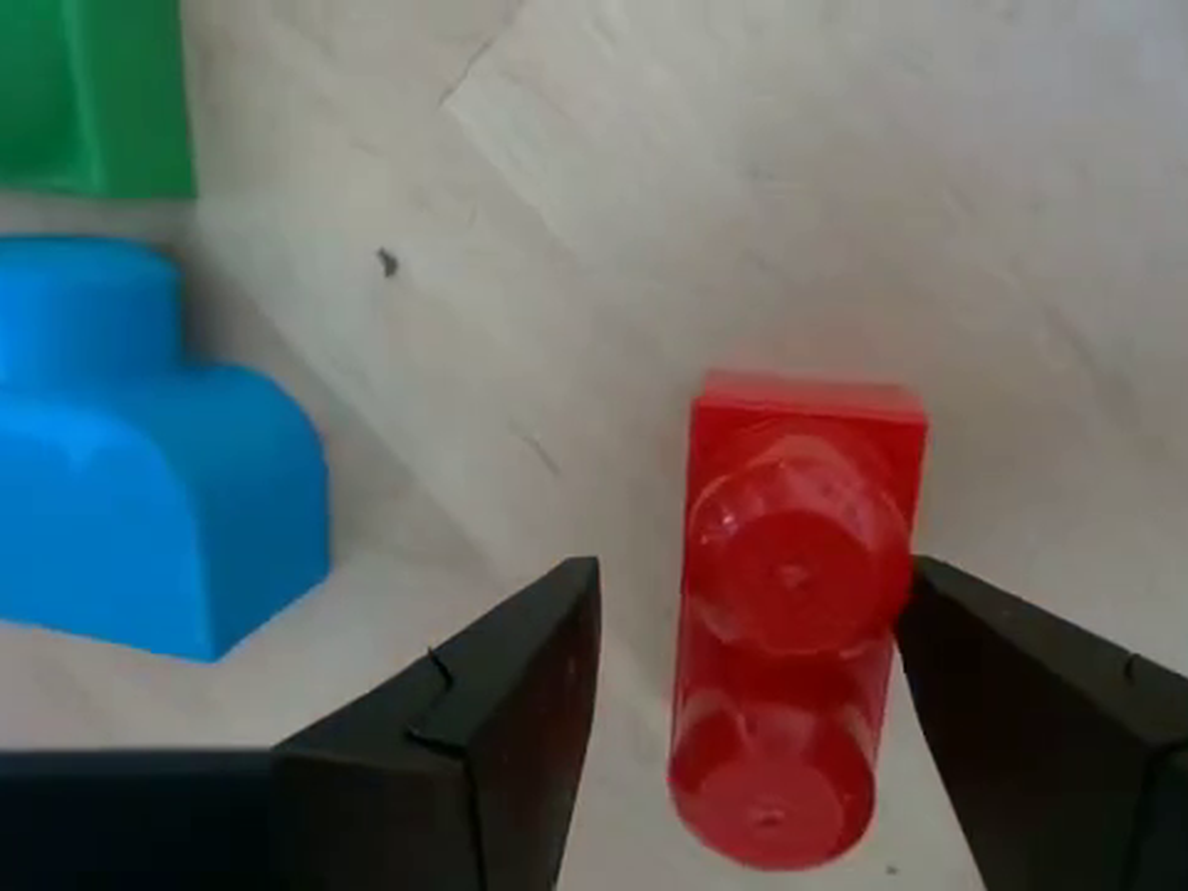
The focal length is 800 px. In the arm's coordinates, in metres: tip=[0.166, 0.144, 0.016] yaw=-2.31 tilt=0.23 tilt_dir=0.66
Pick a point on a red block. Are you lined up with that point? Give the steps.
Red block: at (795, 617)
Where the gripper would land: (745, 586)
Offset right in the image ≈ 0.008 m
Offset up in the image ≈ 0.007 m (measured in the arm's xy plane; from this camera angle, the point appears below the landing spot)
Image right, in the arm's axes = (cos(yaw), sin(yaw)) = (cos(-2.31), sin(-2.31)) = (-0.674, -0.739)
Image up, in the arm's axes = (-sin(yaw), cos(yaw)) = (0.739, -0.674)
Move = offset right × image right + offset up × image up = 0.008 × (-0.674, -0.739) + 0.007 × (0.739, -0.674) = (0.000, -0.011) m
Goal = tip + move = (0.166, 0.144) + (0.000, -0.011) = (0.166, 0.133) m
Distance to move = √(0.000² + (-0.011)²) = 0.011 m
Lined up (within 0.02 m)? 0.011 < 0.02, so yes
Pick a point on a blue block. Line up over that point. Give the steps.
Blue block: at (97, 506)
Where the gripper would land: (745, 586)
Offset right in the image ≈ -0.087 m
Offset up in the image ≈ 0.010 m
Image right, in the arm's axes = (cos(yaw), sin(yaw)) = (cos(-2.31), sin(-2.31)) = (-0.674, -0.739)
Image up, in the arm's axes = (-sin(yaw), cos(yaw)) = (0.739, -0.674)
Move = offset right × image right + offset up × image up = -0.087 × (-0.674, -0.739) + 0.010 × (0.739, -0.674) = (0.066, 0.058) m
Goal = tip + move = (0.166, 0.144) + (0.066, 0.058) = (0.232, 0.202) m
Distance to move = √(0.066² + 0.058²) = 0.088 m
Lined up before moving (within 0.02 m)? 0.088 ≥ 0.02, so no
